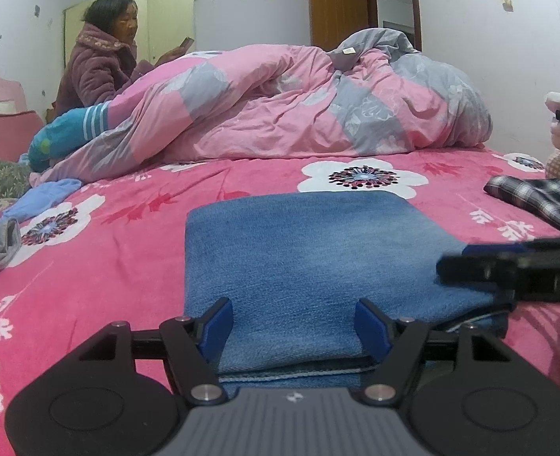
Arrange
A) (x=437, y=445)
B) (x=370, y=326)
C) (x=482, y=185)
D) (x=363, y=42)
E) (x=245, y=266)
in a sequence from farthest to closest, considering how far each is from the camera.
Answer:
(x=363, y=42), (x=482, y=185), (x=245, y=266), (x=370, y=326), (x=437, y=445)

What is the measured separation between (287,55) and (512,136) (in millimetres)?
1387

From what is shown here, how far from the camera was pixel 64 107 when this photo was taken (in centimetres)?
79.1

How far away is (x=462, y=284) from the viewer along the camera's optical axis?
0.527ft

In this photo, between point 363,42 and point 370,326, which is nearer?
point 370,326

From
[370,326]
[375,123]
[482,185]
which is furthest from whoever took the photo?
[375,123]

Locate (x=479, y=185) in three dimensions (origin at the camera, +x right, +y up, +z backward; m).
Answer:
(0.375, 0.085, -0.463)

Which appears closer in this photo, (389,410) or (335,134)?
(389,410)

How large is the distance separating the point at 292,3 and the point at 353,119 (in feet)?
7.564

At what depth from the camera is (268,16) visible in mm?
2146

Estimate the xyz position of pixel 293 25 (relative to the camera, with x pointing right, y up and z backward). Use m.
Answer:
(0.101, 1.824, -2.209)

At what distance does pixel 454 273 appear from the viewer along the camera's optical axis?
0.165 metres

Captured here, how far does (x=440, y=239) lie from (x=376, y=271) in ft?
0.292

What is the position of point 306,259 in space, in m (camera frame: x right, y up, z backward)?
(0.018, -0.022, -0.202)

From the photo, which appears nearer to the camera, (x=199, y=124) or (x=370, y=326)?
(x=370, y=326)

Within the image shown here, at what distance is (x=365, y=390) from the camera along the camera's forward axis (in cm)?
5.8

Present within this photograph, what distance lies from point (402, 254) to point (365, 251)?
0.030 meters

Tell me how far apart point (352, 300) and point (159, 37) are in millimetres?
2311

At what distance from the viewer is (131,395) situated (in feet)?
0.177

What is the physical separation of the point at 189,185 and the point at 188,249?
334 millimetres

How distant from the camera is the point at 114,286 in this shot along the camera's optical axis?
0.253 meters

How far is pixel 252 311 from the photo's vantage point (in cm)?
16.3

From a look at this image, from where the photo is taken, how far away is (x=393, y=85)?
68.5 cm
